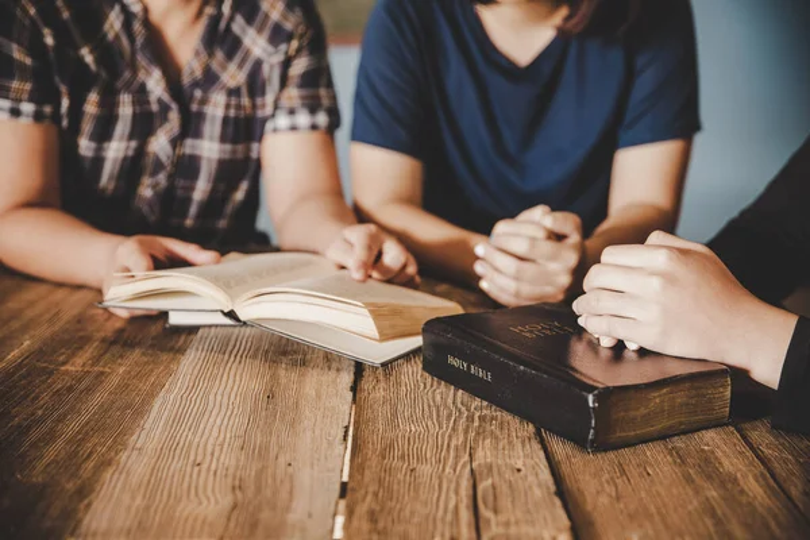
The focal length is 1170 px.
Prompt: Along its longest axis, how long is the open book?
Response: ~10.6 inches

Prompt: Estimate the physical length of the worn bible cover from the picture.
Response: ~8.1 inches

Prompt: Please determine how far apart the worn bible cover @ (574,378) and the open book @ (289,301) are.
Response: ~9.9 inches

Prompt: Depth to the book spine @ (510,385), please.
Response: ~30.4 inches

